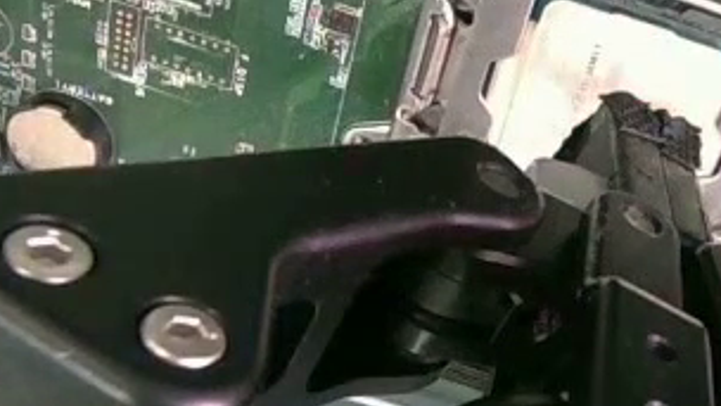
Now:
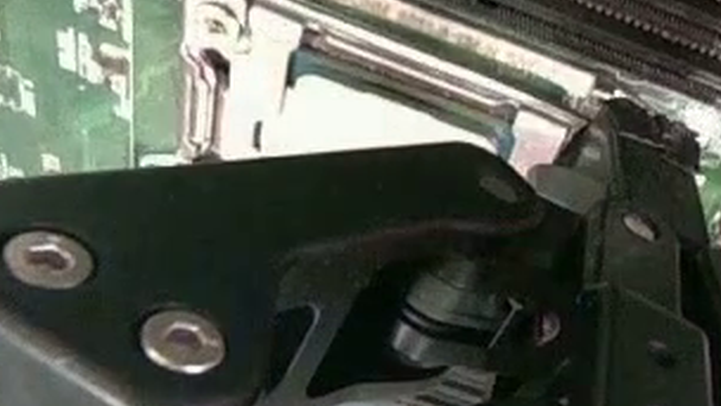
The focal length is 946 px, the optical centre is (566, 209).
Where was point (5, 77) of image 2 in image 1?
[222, 52]
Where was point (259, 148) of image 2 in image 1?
[486, 95]
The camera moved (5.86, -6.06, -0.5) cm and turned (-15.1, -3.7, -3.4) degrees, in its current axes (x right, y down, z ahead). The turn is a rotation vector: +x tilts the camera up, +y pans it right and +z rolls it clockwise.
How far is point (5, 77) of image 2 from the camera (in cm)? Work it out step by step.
In image 1: (222, 52)
Lens distortion: too large to triangulate
Depth by eye ≈ 19.1 cm
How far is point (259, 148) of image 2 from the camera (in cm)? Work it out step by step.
In image 1: (486, 95)
Lens distortion: small
Corrected for the turn = (486, 95) rotated by (15.1, 3.7, 3.4) degrees = (559, -175)
Parallax in y = -175 − 148 = -323 px
Pixels from centre = -175 − 209 = -384 px
Depth = (focal length × move down − pixels from centre × move ahead) ÷ parallax = (946 × (-6.06) − (-384) × (-0.5)) ÷ (-323) = (-5732.76 − 192) ÷ (-323) = -5924.76 ÷ (-323) = 18.3 cm
